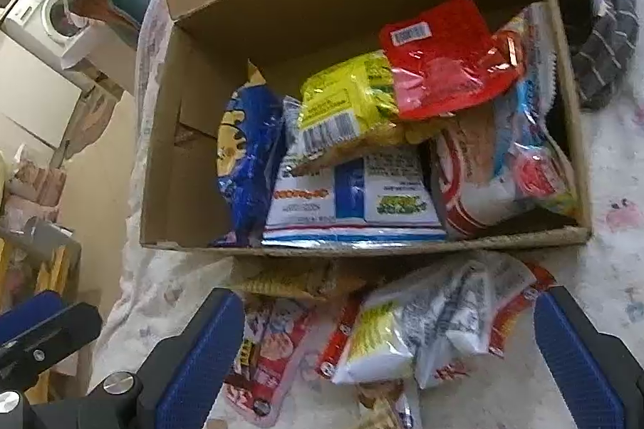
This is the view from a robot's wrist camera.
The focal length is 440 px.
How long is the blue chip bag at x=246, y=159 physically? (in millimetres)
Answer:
97 mm
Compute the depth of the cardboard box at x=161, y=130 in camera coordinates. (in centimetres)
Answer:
29.7 cm
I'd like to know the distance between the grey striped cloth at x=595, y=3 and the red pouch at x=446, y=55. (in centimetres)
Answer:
10.5 cm
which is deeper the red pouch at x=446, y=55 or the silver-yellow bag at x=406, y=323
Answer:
the red pouch
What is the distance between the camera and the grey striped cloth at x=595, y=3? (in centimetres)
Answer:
23.7 cm
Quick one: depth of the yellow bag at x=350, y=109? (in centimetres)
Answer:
22.8 cm
